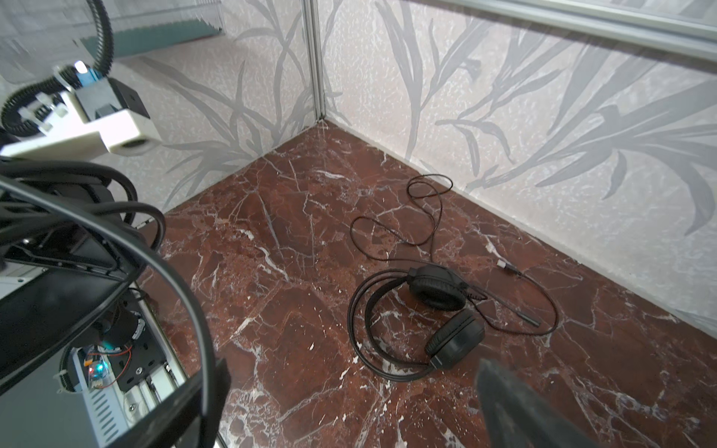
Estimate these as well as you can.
Given the gripper's current pointing direction, how far ahead of the fingertips is the headphones at x=437, y=285? Give it in inches. A rough figure will do. Tell me briefly.
11 inches.
Side offset from my fingertips to the earcup at x=464, y=318? Give it in inches. A rough figure will do. Tell me briefly.
7 inches right or so.
side-to-side offset of the headphones at x=437, y=285 from fingertips
Give it in inches. A rough figure will do. Tell me briefly.
Looks like 6 inches right.
How far must I push the gripper forward so the fingertips line up with the earcup at x=464, y=318? Give it in inches. A rough figure will do. Tell me briefly.
Roughly 9 inches.
